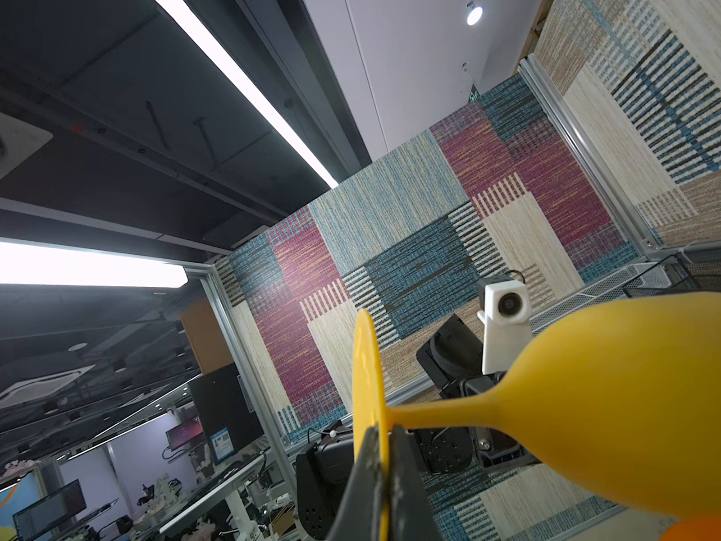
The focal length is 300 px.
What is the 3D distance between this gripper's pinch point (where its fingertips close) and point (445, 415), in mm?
34

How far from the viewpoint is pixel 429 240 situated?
2.592 feet

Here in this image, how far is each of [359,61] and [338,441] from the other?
7.254 feet

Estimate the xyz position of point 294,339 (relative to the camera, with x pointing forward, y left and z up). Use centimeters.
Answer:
(85.0, 17.4, -17.5)

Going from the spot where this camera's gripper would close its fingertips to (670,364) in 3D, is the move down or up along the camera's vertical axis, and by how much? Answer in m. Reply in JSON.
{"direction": "up", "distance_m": 0.020}

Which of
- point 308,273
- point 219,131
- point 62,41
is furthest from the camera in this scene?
point 219,131

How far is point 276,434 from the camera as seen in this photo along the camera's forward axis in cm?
83.0

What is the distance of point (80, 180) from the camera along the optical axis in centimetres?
244.3

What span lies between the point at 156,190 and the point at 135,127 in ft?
1.59

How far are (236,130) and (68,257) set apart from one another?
9.611ft

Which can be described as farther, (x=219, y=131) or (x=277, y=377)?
(x=219, y=131)

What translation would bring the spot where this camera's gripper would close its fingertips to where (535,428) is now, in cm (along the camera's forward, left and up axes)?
(1.7, -6.0, -0.7)

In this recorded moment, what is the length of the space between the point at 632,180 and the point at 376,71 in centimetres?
197.8

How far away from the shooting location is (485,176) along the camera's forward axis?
770 millimetres

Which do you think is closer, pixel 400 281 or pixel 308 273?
pixel 400 281

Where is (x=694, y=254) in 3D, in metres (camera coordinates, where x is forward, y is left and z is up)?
(0.531, -0.638, 0.029)

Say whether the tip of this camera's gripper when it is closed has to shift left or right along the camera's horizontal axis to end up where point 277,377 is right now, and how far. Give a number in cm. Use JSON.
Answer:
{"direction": "left", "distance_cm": 22.9}

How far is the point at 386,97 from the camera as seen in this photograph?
2467 millimetres

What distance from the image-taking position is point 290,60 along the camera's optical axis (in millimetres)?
2358

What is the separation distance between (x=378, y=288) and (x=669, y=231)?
66.4 cm

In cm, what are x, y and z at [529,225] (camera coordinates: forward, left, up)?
(74.3, -43.2, 10.8)

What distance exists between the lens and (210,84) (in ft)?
8.45

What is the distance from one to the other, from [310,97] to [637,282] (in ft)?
9.24

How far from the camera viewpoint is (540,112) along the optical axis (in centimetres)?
75.2

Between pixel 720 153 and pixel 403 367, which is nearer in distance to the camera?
pixel 720 153

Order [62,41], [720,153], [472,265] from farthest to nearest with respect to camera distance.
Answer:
[62,41]
[472,265]
[720,153]

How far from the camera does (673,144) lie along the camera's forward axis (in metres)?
0.51
